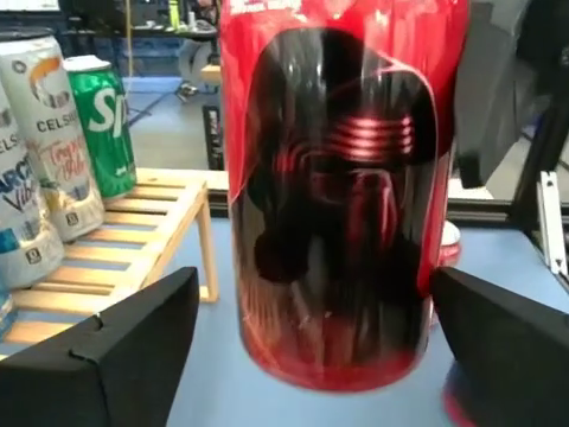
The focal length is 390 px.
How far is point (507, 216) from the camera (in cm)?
64.4
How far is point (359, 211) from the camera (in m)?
0.092
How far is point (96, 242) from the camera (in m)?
0.319
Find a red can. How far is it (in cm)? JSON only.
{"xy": [339, 67], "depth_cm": 8.1}
